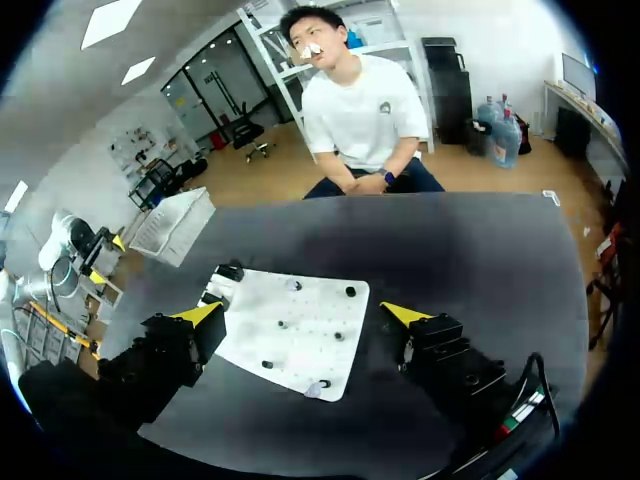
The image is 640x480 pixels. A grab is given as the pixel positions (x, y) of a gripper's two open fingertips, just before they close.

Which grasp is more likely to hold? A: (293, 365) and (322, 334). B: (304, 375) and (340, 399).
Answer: B

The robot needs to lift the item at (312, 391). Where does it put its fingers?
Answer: [[306, 381], [335, 394]]

